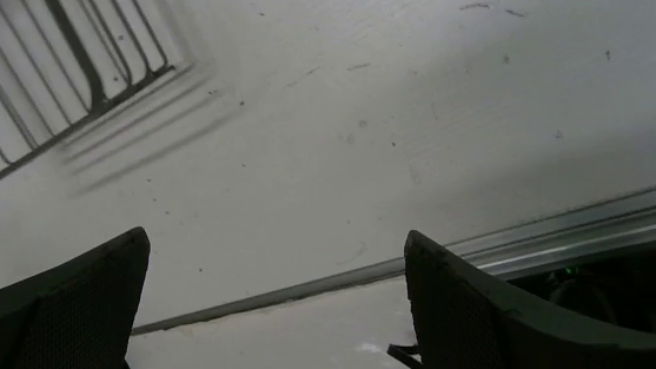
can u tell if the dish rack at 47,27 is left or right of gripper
left
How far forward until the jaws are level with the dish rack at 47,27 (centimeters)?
about 29.6 cm
